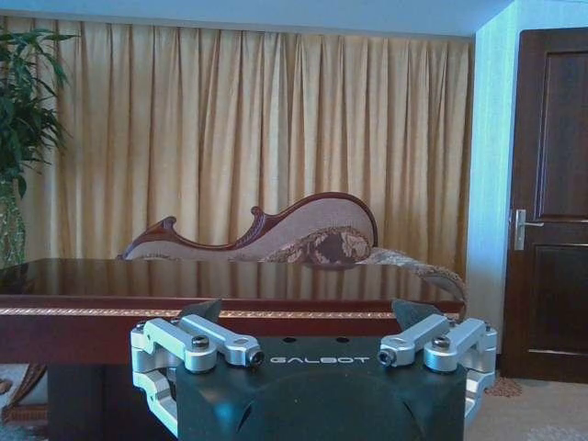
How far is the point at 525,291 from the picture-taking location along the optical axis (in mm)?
2101

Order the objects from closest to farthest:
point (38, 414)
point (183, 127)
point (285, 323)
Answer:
point (285, 323)
point (38, 414)
point (183, 127)

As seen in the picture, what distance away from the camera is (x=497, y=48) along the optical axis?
90.85 inches

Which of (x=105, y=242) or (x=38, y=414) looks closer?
(x=38, y=414)

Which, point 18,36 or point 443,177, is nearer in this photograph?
point 18,36

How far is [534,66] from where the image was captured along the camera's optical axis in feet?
6.656

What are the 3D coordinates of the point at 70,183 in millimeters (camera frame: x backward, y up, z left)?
(-2803, 310, 1727)

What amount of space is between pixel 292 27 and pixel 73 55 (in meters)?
1.703

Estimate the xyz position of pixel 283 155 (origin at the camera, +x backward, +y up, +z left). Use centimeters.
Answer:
(-289.1, 53.8, 5.2)

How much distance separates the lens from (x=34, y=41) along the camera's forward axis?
7.268 feet

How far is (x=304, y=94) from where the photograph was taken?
290.0 centimetres

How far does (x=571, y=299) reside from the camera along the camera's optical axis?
2060 mm

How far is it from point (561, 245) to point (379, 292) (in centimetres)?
181.0

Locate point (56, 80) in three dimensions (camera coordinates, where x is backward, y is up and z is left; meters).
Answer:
(-2.732, 1.093, 1.792)

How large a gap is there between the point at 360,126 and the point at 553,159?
4.511ft

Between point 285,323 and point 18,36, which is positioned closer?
point 285,323

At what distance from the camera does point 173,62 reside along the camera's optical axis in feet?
9.233

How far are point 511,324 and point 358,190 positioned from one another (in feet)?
4.706

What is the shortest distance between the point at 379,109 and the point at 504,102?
96.6 cm

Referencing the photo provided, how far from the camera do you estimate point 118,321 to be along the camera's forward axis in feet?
2.493

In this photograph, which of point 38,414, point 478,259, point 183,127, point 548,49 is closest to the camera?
point 38,414

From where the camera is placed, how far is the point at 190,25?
2.749 metres

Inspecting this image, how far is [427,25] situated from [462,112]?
0.823 meters
